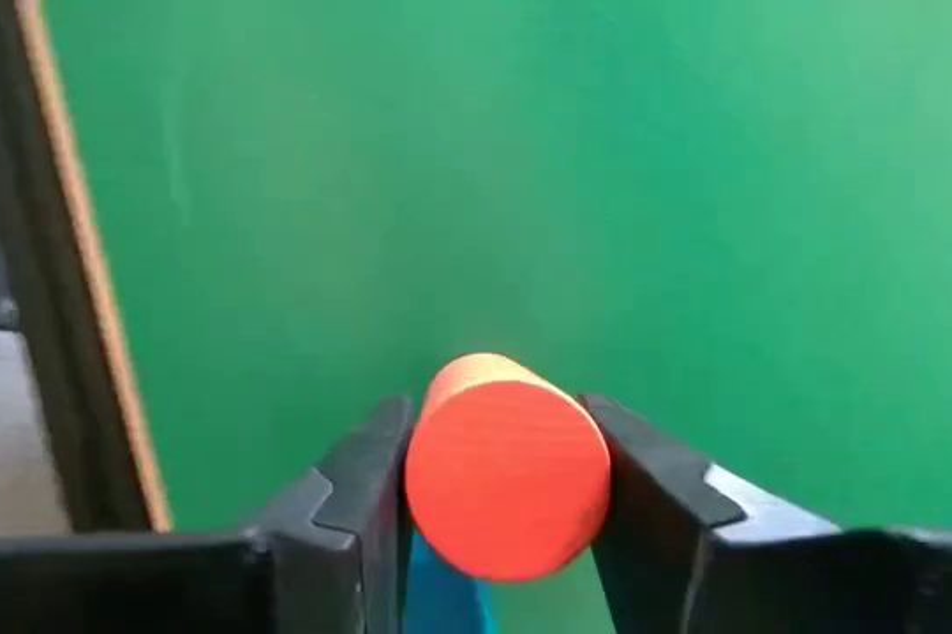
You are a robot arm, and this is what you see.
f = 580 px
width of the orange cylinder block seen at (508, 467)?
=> 3.0 cm.
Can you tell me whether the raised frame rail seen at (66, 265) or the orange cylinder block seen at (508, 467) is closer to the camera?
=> The orange cylinder block.
